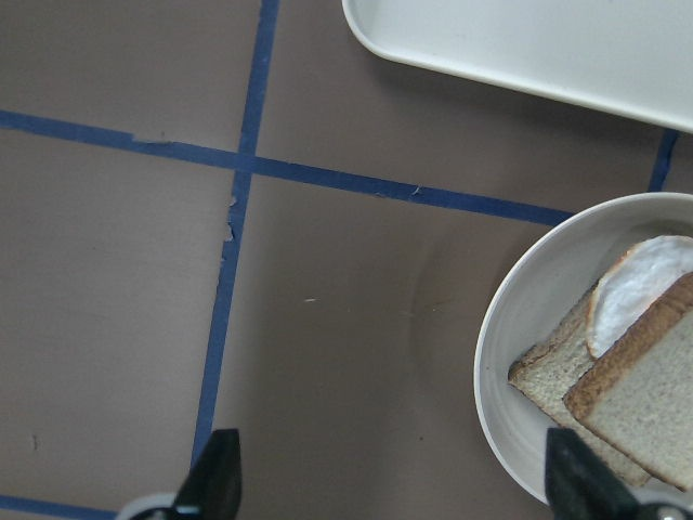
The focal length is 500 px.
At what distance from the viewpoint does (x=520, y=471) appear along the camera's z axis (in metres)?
0.298

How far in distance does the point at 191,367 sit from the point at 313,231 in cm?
11.3

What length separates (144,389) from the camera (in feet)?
1.015

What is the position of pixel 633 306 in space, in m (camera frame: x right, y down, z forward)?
(0.159, 0.025, 0.281)

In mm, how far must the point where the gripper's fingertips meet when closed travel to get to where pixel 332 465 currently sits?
177

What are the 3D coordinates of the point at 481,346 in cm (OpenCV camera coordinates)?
(7.3, 4.7, 28.0)

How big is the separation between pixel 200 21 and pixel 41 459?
0.284 meters

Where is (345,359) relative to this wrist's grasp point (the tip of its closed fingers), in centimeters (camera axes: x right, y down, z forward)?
(-1.5, 0.2, 14.9)

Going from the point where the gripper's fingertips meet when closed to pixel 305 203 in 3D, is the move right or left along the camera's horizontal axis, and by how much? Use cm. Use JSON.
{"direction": "left", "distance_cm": 3.8}

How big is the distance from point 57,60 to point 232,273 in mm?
151

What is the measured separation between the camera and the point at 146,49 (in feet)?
0.906

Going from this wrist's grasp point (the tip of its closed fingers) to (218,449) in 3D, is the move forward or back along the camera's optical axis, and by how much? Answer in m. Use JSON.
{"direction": "back", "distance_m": 0.028}

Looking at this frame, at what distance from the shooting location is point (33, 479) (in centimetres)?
31.8

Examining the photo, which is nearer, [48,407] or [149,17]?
[149,17]

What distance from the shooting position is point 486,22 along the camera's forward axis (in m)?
0.275

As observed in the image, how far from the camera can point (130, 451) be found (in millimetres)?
316

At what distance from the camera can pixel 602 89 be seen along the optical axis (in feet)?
0.923

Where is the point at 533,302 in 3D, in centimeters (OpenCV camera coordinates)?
(11.0, 2.4, 30.1)

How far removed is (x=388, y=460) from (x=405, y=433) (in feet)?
0.070

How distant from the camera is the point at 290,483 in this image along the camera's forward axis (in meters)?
0.322

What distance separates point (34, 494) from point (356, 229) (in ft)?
0.878

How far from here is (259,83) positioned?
280 mm

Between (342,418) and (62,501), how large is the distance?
0.619 feet

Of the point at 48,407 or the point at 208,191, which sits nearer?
the point at 208,191

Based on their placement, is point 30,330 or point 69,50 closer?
point 69,50
